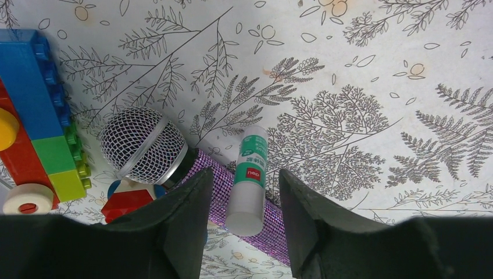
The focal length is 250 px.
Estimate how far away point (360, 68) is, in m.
0.155
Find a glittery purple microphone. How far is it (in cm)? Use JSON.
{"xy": [147, 153], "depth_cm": 15.4}
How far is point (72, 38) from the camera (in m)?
0.163
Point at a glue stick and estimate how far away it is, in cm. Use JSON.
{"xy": [243, 222], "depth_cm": 12.4}
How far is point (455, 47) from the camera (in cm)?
14.4
